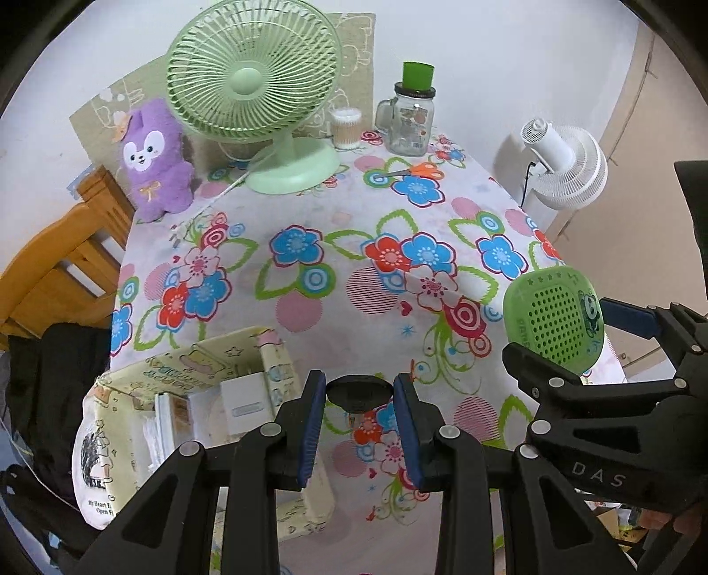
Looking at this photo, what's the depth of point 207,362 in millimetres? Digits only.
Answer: 200
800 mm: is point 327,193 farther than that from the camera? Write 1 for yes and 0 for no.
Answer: 0
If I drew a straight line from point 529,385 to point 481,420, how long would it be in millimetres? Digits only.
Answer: 172
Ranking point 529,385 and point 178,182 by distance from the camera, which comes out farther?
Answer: point 178,182
